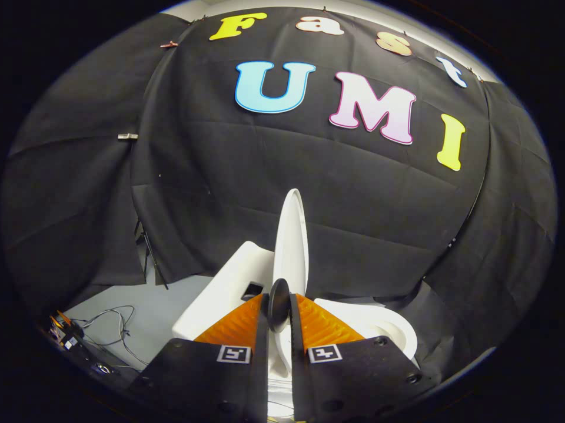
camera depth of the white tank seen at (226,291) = 14.9 inches
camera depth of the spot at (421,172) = 27.0 inches
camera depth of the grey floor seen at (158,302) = 40.3 inches
